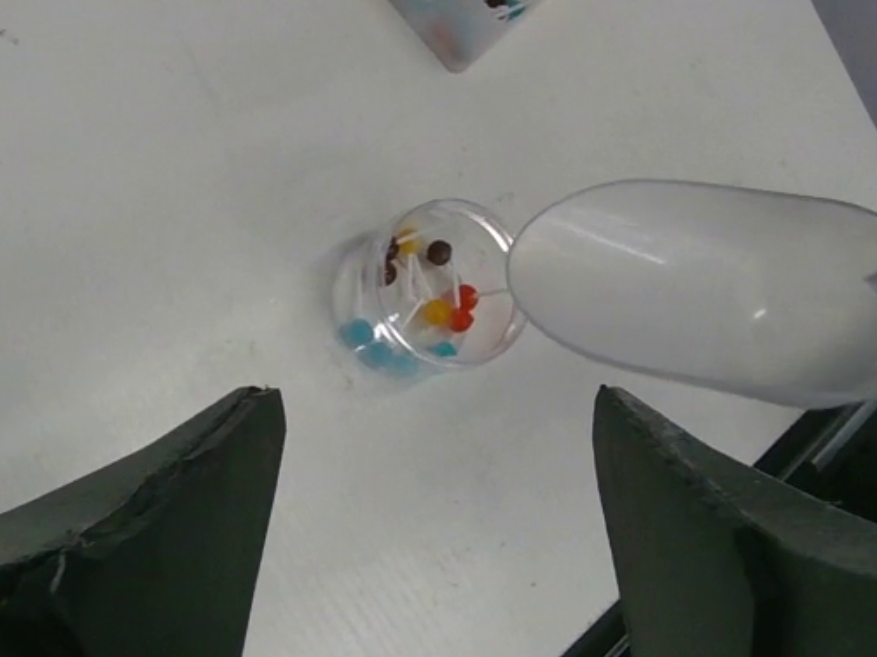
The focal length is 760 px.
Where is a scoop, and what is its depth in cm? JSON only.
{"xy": [757, 294], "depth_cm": 19.5}
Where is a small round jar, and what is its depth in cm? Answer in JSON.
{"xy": [428, 317], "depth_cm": 38.3}
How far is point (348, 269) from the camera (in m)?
0.39
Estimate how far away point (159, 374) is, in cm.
34.6
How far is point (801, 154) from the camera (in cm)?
59.9
